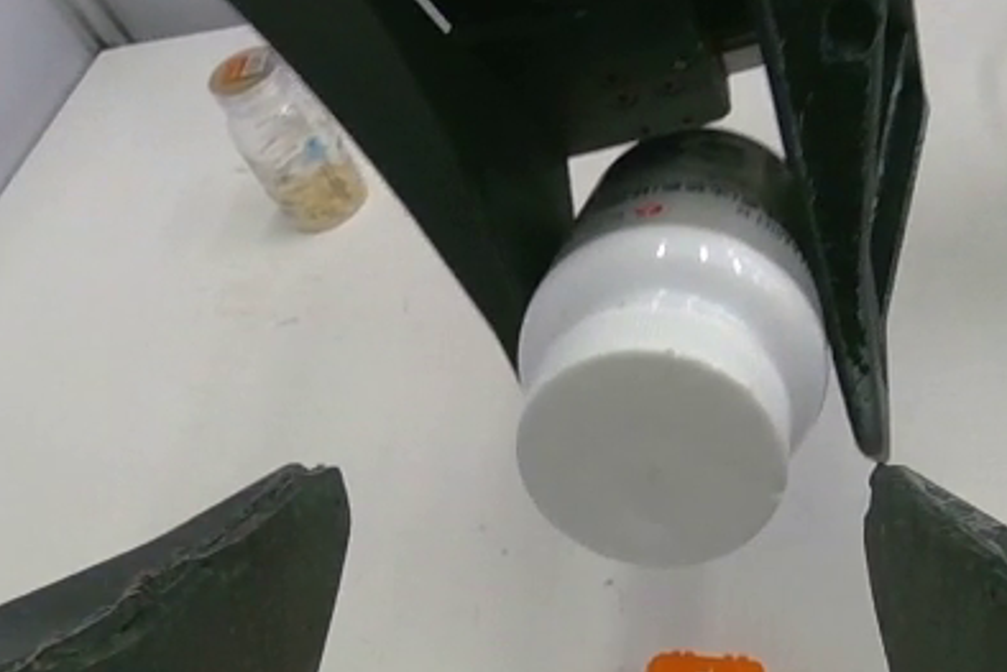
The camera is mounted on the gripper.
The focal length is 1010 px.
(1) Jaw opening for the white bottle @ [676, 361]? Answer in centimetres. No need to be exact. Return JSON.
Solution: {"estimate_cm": 5}
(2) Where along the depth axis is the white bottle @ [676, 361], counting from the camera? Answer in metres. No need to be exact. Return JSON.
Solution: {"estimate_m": 0.14}
